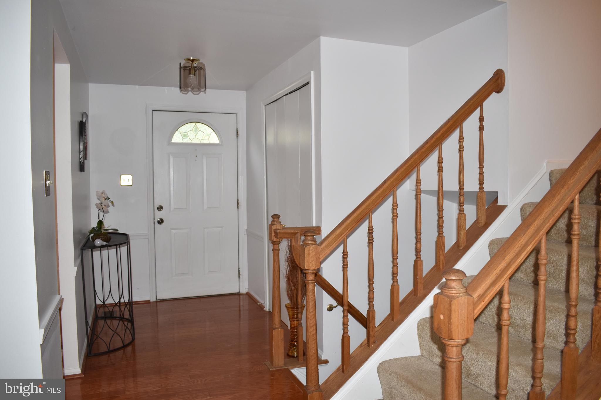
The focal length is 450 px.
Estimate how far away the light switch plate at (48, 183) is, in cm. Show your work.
Endpoints: (47, 170), (48, 196)
True size ≈ 11.5 cm
Size in the image = √((48 − 47)² + (196 − 170)²) = 26 px
Distance = focal length × true size / size in the image = 450 × 11.5 / 26 = 199.0 cm
